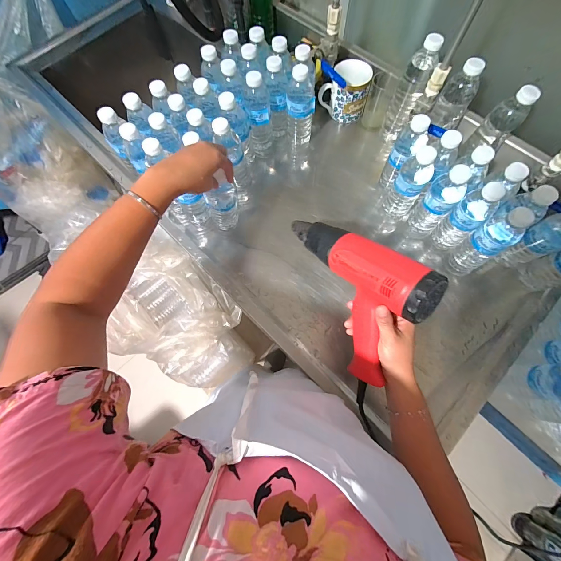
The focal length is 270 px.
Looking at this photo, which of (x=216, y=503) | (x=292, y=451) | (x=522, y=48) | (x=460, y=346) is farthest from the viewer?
(x=522, y=48)

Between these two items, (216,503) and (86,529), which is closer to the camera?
(86,529)

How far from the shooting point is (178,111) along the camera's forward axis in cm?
55.1

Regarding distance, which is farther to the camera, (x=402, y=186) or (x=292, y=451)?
(x=402, y=186)

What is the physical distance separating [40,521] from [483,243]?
60.7 centimetres

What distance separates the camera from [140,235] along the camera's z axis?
35.4cm

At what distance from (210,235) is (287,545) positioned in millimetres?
562

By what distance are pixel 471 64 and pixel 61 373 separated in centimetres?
72.6

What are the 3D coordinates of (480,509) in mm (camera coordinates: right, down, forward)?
(825, 944, 1124)

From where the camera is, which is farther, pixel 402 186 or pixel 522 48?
pixel 522 48

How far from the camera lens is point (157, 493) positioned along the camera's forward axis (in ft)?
0.559

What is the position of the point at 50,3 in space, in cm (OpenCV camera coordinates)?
(-77.8, -93.5, 92.1)

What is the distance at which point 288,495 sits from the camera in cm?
19.9

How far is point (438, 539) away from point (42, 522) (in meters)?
0.299

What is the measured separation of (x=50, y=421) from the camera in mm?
183

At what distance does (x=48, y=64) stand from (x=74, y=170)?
15.68 inches

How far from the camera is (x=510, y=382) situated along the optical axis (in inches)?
20.68

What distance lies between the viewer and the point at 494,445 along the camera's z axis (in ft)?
3.799

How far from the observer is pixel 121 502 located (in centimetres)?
15.7

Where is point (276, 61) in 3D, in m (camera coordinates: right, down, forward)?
(-0.008, -0.443, 0.551)

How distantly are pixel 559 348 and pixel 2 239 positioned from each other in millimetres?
2544

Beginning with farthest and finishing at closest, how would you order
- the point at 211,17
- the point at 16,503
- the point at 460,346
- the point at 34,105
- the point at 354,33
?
1. the point at 34,105
2. the point at 211,17
3. the point at 354,33
4. the point at 460,346
5. the point at 16,503

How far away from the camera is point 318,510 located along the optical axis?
198 mm
